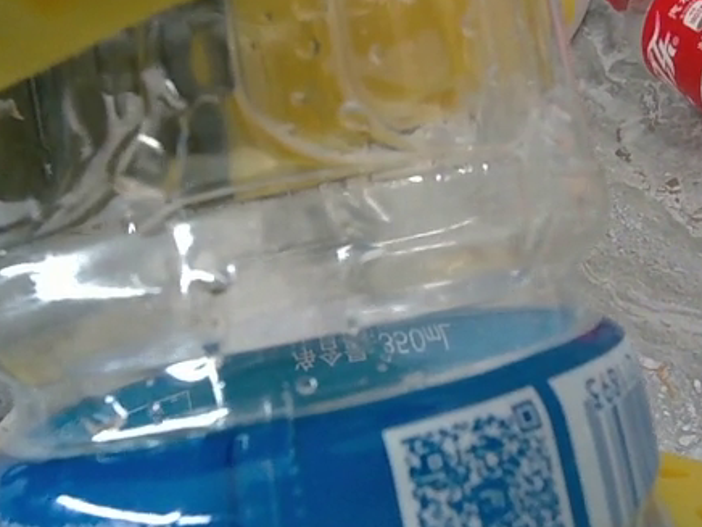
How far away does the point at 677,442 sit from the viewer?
8.25 inches

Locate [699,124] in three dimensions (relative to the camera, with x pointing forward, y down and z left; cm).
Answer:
(27.9, -6.3, -15.8)

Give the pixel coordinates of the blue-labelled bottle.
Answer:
[309, 493]

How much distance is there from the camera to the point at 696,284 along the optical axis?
236 mm

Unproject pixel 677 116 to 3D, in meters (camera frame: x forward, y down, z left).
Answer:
(0.289, -0.069, -0.153)

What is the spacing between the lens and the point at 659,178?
0.905 ft

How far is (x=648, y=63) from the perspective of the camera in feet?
0.90

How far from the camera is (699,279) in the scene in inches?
9.32

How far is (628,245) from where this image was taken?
265 millimetres

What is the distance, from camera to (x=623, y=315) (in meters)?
0.25

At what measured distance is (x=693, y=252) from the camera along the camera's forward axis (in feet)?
0.81
